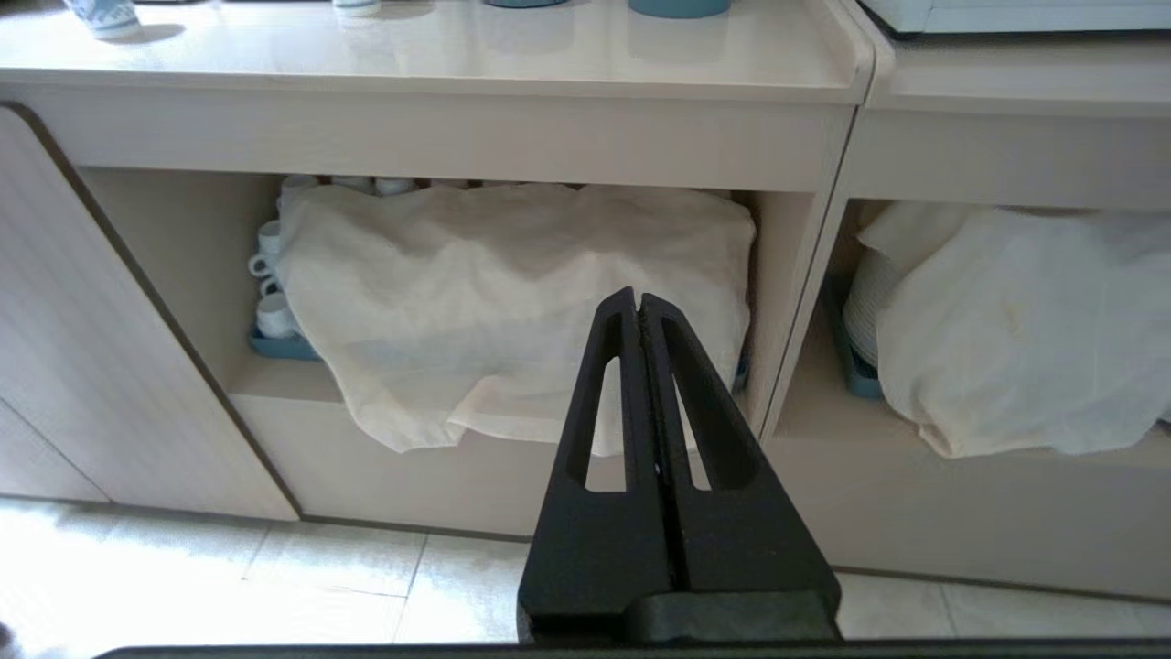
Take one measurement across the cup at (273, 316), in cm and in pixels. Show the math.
Real size ≈ 7.4 cm
Edge pixels: (264, 296), (283, 338)
Size in the image = √((283 - 264)² + (338 - 296)²) = 46 px
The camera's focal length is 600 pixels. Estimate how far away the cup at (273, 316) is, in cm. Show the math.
Depth = focal length × real size / size in the image = 600 × 7.4 / 46 = 96.5 cm
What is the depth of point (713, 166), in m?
0.58
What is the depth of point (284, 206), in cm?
94.5
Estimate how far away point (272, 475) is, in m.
1.06
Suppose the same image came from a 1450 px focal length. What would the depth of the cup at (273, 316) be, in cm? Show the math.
Depth = focal length × real size / size in the image = 1450 × 7.4 / 46 = 233.3 cm
